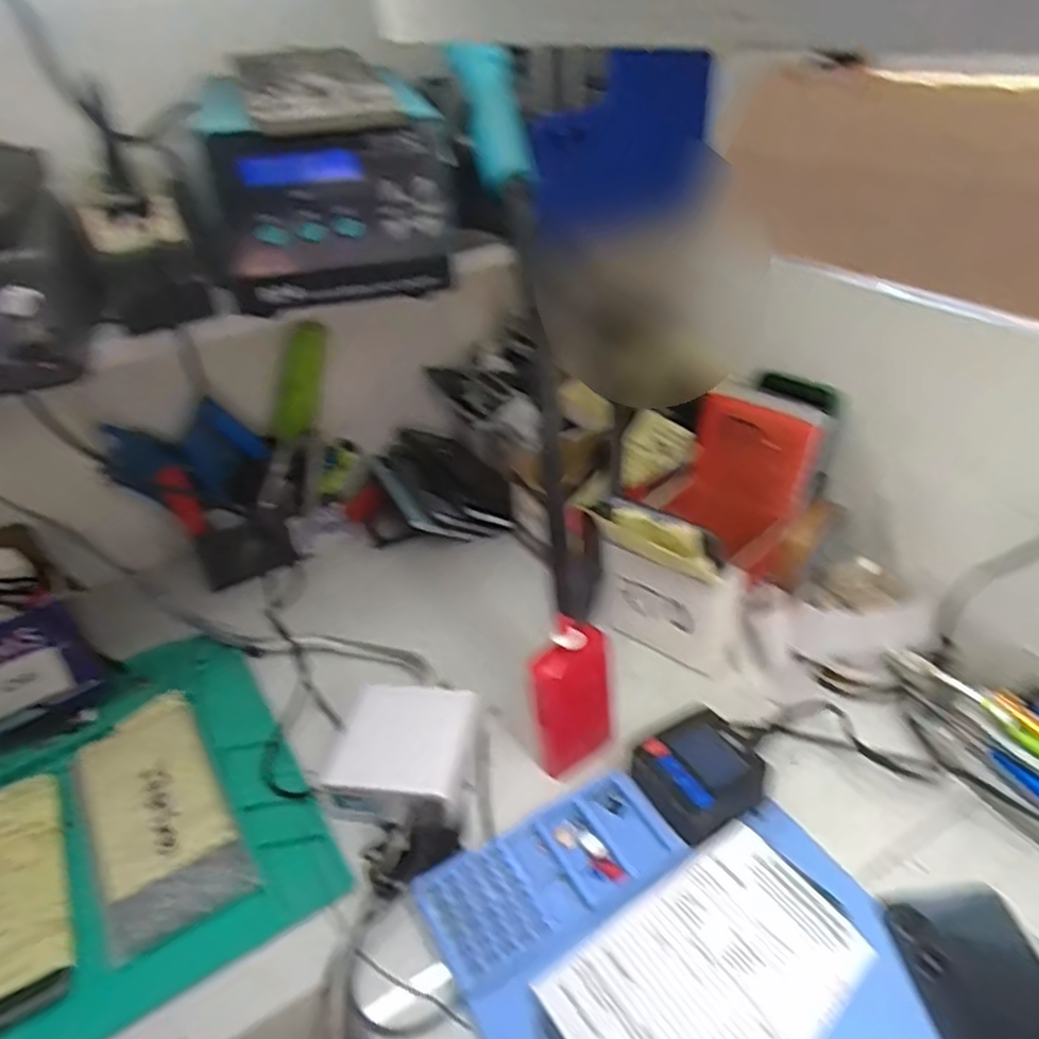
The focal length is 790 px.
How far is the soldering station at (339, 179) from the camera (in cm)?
53.1
